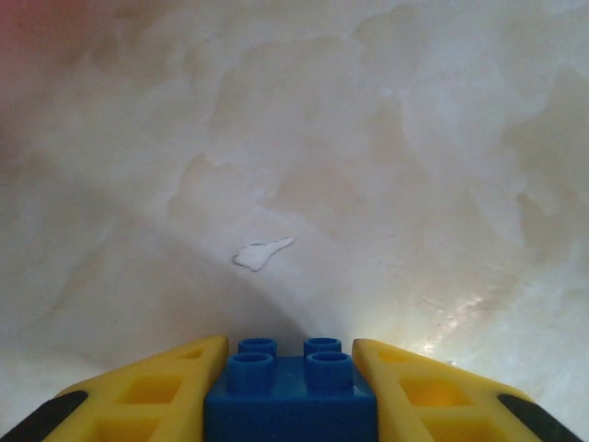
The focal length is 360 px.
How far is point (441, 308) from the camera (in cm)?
9.9
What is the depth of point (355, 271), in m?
0.098
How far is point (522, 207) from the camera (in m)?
0.099
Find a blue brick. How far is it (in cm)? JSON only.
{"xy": [314, 398], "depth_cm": 6.8}
